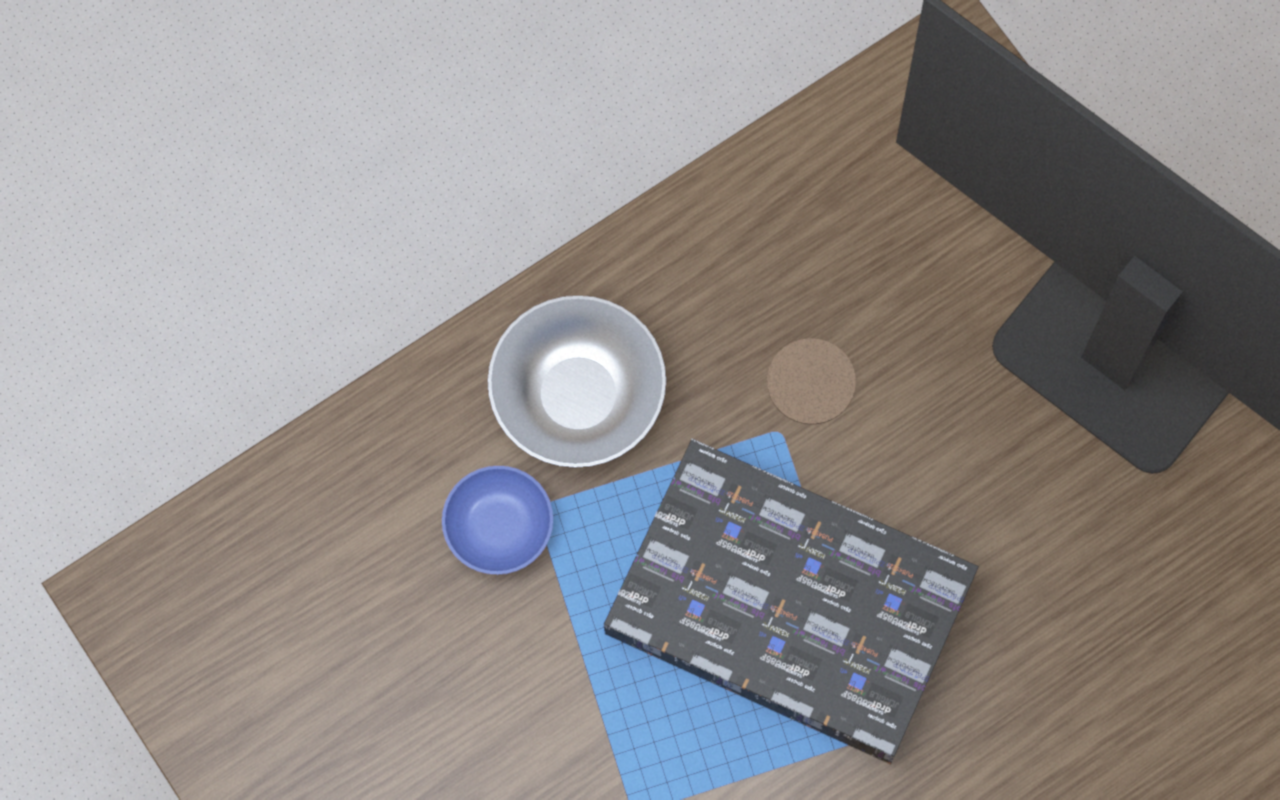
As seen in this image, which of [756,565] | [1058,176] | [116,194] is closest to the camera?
[1058,176]

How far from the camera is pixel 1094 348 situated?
2.956 m

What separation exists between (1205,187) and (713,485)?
4.289ft

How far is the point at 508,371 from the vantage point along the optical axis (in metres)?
2.996

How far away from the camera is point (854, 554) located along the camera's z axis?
291.0 cm

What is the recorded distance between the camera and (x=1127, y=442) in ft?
9.787

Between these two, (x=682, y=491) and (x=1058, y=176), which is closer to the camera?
(x=1058, y=176)

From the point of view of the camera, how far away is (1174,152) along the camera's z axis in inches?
157.40

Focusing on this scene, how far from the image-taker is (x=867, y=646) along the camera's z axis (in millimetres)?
2886

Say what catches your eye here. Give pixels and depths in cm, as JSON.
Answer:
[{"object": "monitor", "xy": [1098, 251], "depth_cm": 281.1}, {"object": "box", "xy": [790, 600], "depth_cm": 289.9}]

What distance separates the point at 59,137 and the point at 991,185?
5.319 feet

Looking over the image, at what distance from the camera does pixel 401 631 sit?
2954 millimetres

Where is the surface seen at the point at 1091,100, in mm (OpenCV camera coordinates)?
(607, -403, 4019)

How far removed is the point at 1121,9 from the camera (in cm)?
405.3

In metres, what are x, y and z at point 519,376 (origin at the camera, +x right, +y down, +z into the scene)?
(-0.121, -0.024, 3.006)

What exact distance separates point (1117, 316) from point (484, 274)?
1.312m

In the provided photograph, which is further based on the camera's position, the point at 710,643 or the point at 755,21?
the point at 755,21

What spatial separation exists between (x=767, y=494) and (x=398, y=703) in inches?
16.38
